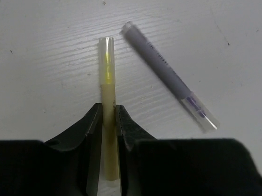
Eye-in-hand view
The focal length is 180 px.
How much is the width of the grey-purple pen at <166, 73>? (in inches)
Around 0.5 inches across.

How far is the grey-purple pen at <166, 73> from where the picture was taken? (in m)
Close to 0.159 meters.

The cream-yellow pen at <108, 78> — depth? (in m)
It's 0.150 meters away.

